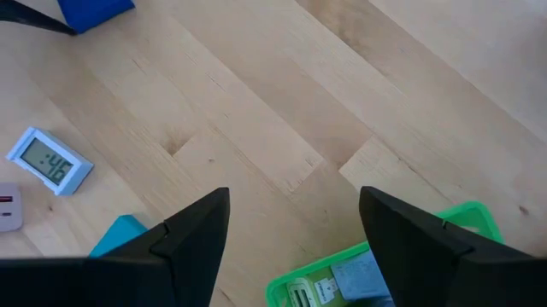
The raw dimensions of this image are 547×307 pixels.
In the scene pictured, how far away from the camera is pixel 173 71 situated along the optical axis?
26.5 cm

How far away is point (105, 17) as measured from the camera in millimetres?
271

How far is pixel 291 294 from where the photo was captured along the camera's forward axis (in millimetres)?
187

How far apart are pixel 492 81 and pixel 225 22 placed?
0.253m

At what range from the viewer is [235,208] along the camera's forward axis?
0.794 ft

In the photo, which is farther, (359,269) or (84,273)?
(359,269)

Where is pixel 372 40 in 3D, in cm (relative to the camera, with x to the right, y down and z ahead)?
(9.3, -10.5, 25.9)

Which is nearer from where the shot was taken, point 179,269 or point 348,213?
point 179,269

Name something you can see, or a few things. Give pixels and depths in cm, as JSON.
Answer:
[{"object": "green basket", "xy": [349, 276], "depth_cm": 18.1}, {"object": "small white clock", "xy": [49, 160], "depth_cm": 24.4}]

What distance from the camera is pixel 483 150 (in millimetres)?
238

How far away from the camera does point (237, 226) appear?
240 millimetres

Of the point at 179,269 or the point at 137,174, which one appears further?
the point at 137,174

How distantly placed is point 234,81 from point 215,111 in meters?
0.033

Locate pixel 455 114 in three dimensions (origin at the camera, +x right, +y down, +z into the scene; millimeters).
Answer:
(161, -34, 244)

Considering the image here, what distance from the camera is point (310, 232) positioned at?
0.236m

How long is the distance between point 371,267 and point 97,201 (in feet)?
0.770

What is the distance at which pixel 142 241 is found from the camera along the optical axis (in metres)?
0.064

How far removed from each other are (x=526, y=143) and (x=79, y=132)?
1.317ft
